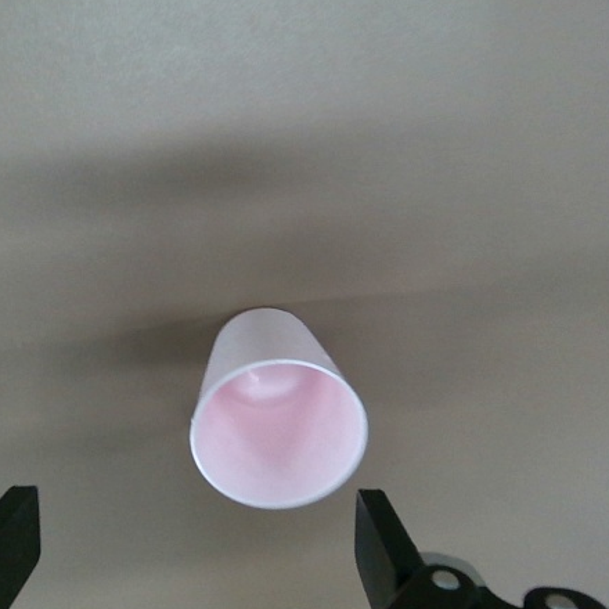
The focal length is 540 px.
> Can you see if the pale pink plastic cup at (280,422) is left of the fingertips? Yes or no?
no
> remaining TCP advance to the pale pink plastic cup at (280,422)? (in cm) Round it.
13 cm
